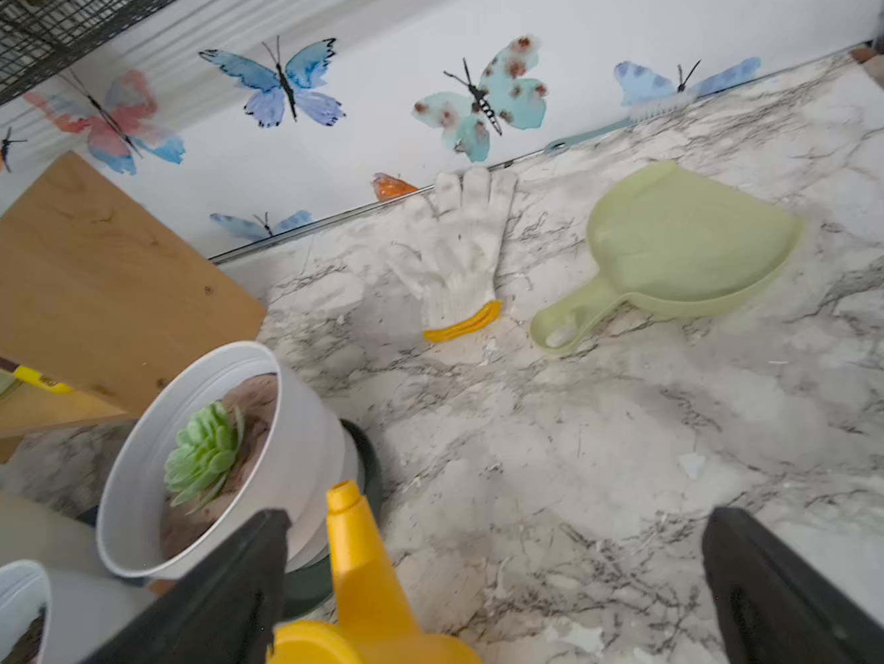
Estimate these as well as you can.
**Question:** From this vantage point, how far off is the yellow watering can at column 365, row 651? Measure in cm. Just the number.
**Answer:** 17.3

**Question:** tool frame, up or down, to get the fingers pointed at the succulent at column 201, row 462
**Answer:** down

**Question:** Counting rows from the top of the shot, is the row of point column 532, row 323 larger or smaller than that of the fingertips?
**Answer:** smaller

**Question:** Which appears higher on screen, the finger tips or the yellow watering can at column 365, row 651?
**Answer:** the finger tips

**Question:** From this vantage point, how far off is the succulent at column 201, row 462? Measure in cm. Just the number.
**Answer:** 25.8

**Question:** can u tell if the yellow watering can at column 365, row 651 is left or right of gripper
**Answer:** left

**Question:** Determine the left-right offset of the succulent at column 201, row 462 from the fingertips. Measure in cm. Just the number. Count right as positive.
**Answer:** -17.1

